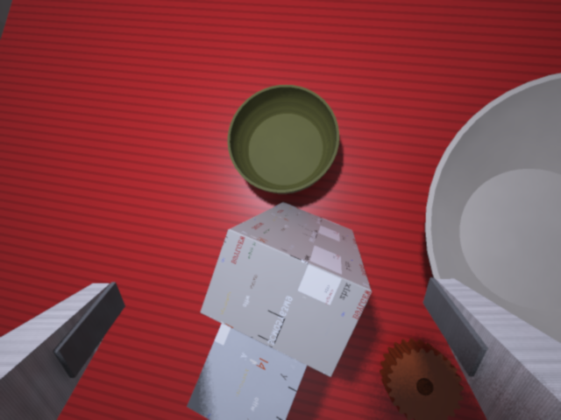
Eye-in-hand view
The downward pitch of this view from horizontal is 81°.
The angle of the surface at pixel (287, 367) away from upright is 90°.
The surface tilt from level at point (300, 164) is 0°.
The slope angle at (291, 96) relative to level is 76°.
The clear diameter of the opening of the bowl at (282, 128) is 9.5cm.
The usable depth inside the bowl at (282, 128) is 2.9cm.
